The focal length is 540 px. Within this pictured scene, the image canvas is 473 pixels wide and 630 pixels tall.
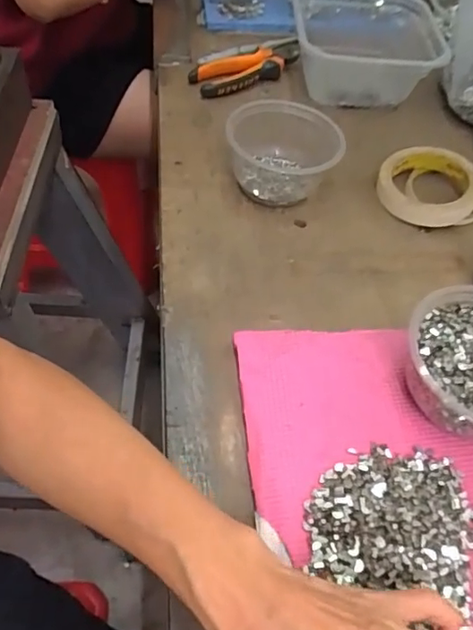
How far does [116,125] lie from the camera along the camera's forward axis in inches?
31.64

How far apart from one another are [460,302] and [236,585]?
25.9 centimetres

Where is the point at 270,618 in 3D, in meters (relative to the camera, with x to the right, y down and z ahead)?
(0.016, 0.147, 0.273)

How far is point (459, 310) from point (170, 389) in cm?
22.7

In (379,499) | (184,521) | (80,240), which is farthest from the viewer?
(80,240)

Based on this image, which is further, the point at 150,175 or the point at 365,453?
the point at 150,175

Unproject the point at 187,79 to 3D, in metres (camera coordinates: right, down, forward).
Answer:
(-0.061, -0.292, 0.643)

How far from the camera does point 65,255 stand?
0.959 metres

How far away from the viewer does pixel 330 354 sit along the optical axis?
1.452 ft

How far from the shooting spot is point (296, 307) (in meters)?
0.477

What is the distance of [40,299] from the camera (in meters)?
1.089

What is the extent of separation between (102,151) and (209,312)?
533 millimetres

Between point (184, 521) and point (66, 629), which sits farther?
point (66, 629)

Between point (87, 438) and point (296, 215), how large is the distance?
0.315 metres

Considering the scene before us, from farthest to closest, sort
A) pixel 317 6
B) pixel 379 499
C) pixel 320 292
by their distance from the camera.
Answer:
pixel 317 6
pixel 320 292
pixel 379 499

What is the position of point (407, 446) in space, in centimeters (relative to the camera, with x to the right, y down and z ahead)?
(12.3, 9.4, 40.3)

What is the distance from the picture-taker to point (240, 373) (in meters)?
0.424

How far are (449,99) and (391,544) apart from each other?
0.528 metres

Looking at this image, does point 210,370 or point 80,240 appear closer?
point 210,370

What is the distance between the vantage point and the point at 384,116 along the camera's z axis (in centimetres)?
66.0

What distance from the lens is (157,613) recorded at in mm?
954

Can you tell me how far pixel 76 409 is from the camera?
328mm

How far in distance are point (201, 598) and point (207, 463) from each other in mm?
118
